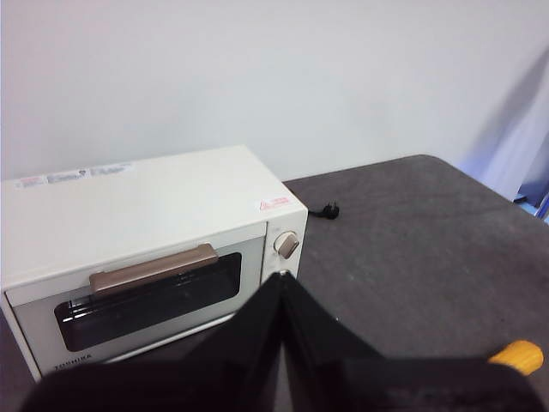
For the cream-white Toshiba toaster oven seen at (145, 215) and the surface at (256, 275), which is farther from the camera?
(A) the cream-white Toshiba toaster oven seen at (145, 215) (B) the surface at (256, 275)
B
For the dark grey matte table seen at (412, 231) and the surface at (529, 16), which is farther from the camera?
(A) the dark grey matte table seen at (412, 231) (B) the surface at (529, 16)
B
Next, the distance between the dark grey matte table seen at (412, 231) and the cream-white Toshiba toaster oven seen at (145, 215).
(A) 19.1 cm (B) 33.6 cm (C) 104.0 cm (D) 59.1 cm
D
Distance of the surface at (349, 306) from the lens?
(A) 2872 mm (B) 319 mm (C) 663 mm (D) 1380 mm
C
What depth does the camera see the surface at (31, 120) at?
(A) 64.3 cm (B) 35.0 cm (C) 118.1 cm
A
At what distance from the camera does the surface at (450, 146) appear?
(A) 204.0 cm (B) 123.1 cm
B
